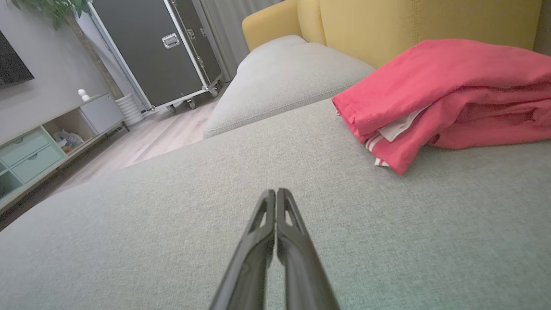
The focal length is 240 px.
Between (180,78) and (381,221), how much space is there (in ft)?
9.141

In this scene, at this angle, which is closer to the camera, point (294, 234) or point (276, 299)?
point (294, 234)

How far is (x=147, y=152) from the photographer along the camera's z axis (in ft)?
6.303

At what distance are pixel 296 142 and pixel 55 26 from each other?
12.376 feet

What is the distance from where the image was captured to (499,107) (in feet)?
0.678

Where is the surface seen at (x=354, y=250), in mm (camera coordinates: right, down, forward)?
(58, 70, 168)

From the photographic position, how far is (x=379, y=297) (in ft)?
0.455

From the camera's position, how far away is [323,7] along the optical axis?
1373 millimetres

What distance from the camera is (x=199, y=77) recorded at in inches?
102.09

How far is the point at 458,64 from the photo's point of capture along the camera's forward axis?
8.74 inches

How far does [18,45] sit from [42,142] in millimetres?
1164

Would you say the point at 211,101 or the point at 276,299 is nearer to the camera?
the point at 276,299

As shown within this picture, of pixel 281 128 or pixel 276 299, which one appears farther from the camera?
pixel 281 128

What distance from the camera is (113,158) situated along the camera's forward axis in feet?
6.933

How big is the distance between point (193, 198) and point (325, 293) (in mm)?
253

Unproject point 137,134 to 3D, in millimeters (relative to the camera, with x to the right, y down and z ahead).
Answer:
(-1515, -225, 2604)

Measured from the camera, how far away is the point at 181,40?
7.965 feet
